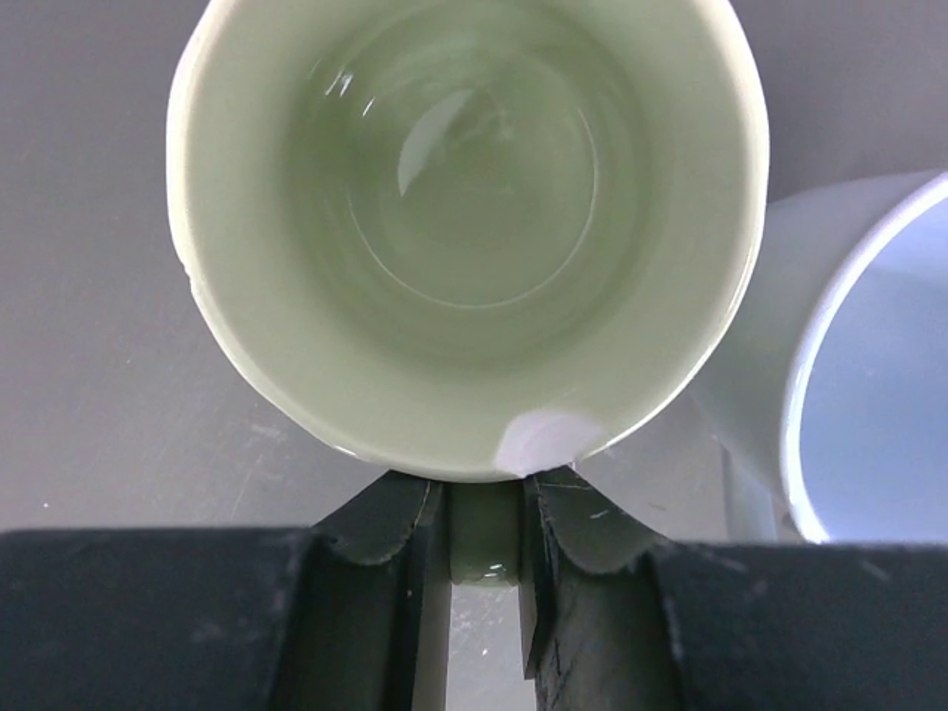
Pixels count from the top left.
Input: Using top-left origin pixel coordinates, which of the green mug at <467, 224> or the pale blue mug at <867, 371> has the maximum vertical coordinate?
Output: the pale blue mug
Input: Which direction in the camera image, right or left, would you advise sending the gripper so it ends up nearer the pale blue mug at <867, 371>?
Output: right
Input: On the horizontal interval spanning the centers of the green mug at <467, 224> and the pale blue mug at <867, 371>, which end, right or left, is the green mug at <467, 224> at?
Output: left
